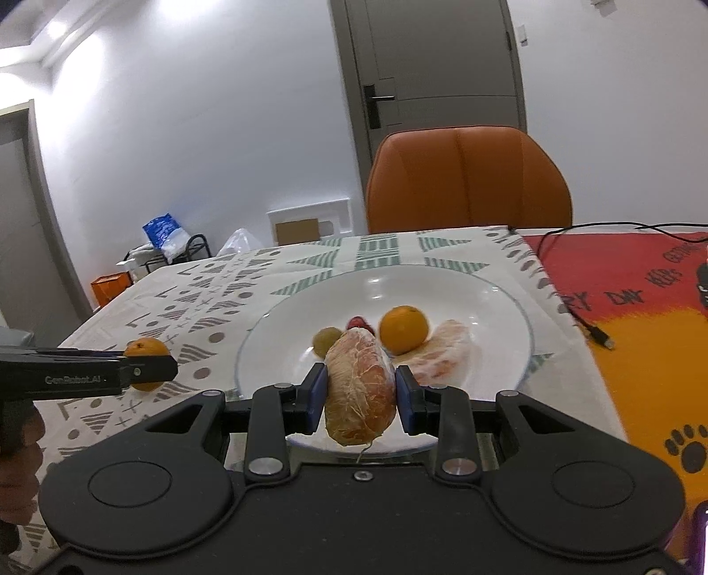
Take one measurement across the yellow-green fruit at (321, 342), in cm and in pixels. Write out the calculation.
Actual size ≈ 2.5 cm
Endpoints: (314, 352), (334, 327)
Size in the image = √((334 − 314)² + (352 − 327)²) = 32 px
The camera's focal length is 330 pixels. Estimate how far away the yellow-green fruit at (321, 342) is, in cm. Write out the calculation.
Distance from the camera = focal length × actual size ÷ size in the image = 330 × 2.5 ÷ 32 = 25.8 cm
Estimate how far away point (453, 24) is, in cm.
117.9
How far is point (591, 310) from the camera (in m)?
0.266
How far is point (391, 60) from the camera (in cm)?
131.4
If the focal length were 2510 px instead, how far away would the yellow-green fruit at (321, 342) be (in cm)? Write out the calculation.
Distance from the camera = focal length × actual size ÷ size in the image = 2510 × 2.5 ÷ 32 = 196.1 cm
